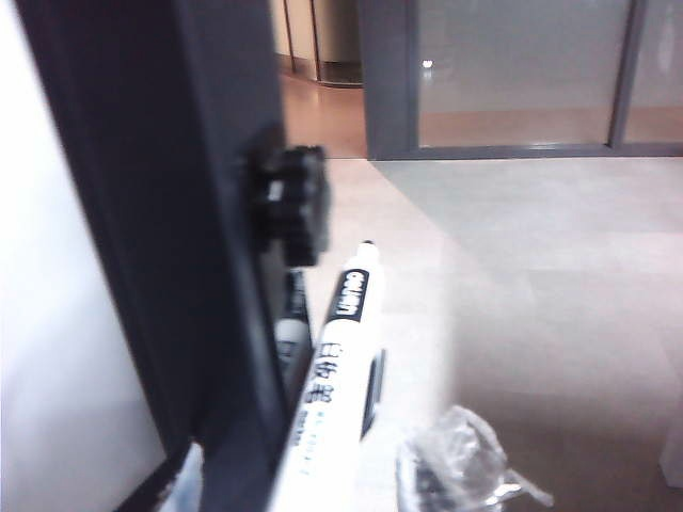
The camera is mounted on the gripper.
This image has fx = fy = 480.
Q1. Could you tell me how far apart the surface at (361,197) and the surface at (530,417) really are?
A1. About 1.51 m.

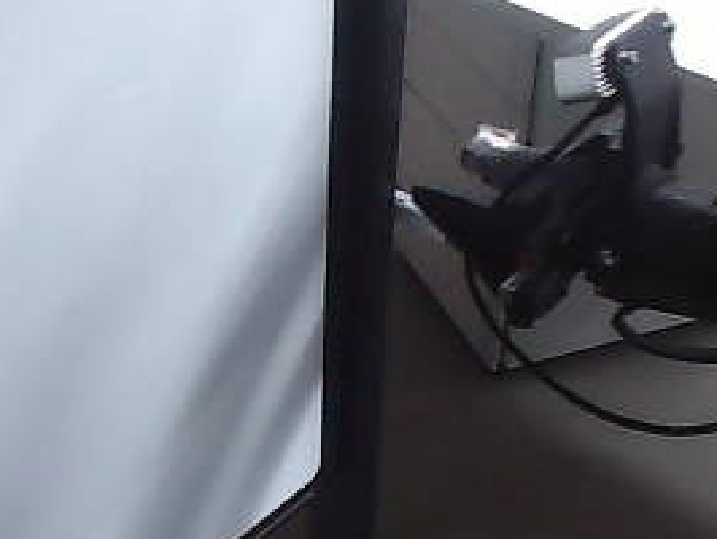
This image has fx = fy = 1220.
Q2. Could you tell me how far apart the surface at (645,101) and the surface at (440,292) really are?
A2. About 1.48 m.

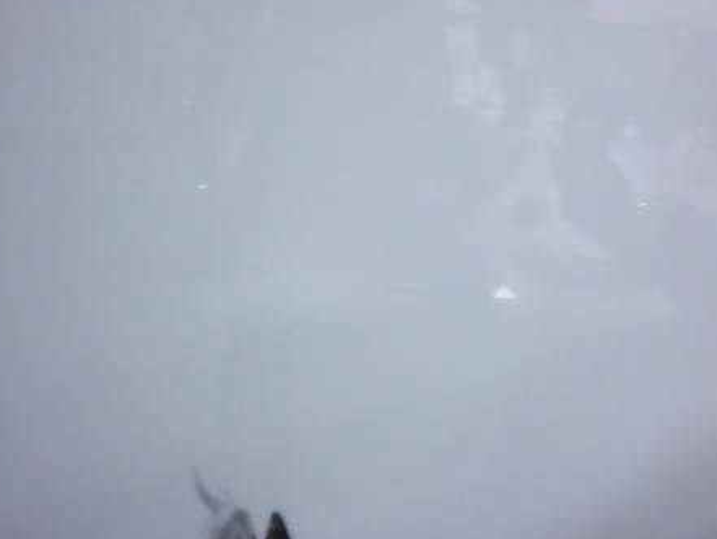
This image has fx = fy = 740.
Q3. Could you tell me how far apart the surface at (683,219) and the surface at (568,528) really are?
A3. About 0.21 m.

